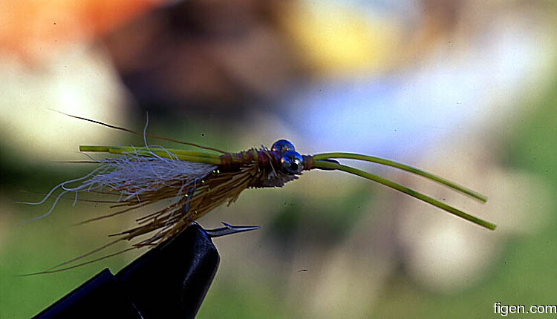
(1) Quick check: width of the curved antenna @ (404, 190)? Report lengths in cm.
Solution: 0.1 cm
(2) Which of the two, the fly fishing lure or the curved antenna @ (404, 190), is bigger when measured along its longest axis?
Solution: I think the fly fishing lure.
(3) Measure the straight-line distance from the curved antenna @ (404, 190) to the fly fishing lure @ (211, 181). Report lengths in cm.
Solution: Roughly 2.8 cm in a straight line.
